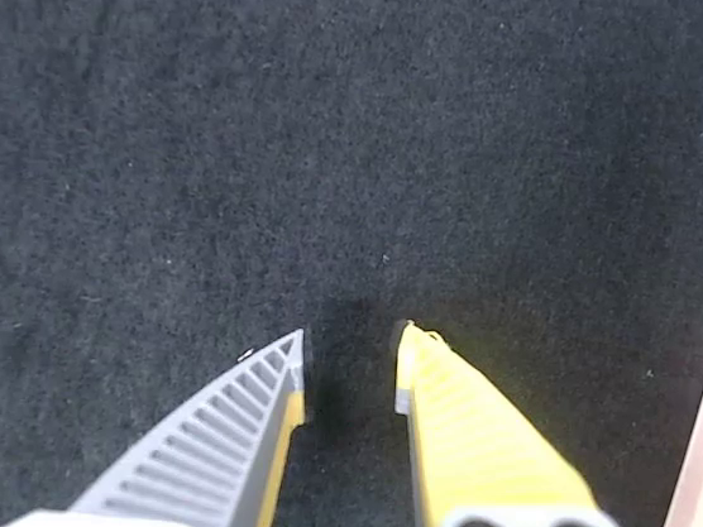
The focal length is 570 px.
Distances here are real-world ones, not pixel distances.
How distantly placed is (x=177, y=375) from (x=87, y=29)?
8.3 cm

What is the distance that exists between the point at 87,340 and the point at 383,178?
0.080 m

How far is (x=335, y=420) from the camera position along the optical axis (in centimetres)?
14.2

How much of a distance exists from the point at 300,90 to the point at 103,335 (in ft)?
0.245

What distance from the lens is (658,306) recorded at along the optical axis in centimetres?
15.3

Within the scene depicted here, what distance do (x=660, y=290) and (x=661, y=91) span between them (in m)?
0.052

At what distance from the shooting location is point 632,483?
5.99 inches

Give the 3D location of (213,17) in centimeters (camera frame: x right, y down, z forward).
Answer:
(-3.3, -5.9, 13.6)

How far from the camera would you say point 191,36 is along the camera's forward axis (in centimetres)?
13.6

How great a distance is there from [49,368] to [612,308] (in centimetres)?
13.9

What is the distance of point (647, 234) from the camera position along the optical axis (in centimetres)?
15.2

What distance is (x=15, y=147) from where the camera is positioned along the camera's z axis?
13.1 centimetres

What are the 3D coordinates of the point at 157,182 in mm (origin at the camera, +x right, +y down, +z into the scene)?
(-46, -19, 135)

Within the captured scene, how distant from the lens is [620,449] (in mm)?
152

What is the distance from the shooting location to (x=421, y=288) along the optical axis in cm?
14.4

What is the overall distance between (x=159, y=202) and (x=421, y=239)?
6.4 centimetres

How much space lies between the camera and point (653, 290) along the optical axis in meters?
0.152

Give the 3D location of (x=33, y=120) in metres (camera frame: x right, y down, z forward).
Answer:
(-0.073, -0.033, 0.131)
